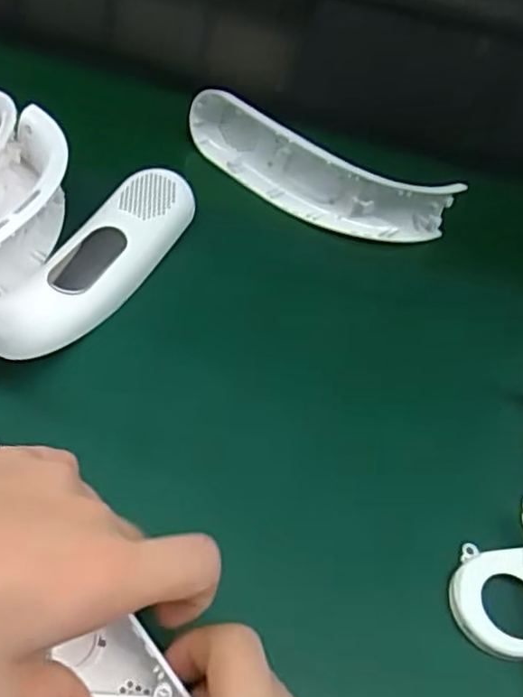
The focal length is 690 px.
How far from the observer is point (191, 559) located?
0.237 metres

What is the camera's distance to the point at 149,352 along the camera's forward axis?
396 millimetres

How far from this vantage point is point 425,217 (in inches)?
18.96

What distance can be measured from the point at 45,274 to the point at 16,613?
0.727 ft

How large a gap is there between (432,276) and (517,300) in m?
0.053

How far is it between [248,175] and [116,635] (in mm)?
343

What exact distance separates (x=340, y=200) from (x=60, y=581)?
1.135 ft

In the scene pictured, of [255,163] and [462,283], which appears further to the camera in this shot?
[255,163]

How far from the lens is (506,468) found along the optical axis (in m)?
0.382

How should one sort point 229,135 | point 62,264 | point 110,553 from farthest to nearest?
point 229,135 > point 62,264 > point 110,553

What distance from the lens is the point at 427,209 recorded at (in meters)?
0.477

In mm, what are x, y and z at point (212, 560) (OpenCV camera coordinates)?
(-18, 74, 244)

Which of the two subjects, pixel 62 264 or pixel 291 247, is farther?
pixel 291 247

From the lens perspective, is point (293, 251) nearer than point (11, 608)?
No

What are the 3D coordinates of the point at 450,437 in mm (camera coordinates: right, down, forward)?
(105, 49, 398)

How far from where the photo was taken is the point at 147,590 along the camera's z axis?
22.6 centimetres

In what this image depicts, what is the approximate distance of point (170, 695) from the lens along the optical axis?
248 millimetres

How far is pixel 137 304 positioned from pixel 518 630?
0.253 m

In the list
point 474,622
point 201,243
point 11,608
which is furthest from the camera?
point 201,243

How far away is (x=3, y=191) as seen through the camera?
42.7 centimetres

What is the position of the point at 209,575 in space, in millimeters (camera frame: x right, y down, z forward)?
(-19, 79, 241)

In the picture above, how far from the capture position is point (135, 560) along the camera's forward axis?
0.737 feet

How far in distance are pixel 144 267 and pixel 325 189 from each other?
15.2 cm
